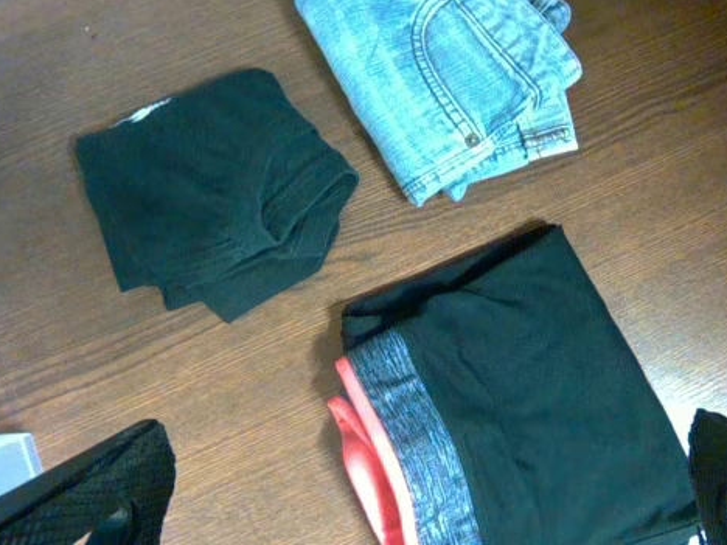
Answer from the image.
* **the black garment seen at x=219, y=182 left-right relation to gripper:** Left
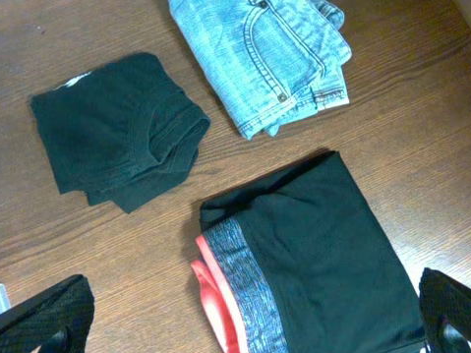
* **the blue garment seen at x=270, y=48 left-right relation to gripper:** Right
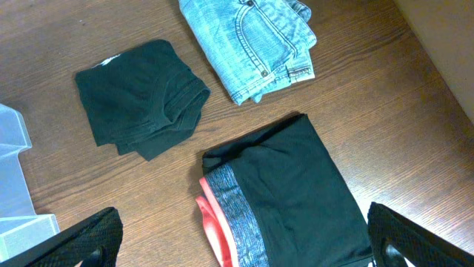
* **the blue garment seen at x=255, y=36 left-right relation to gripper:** Right
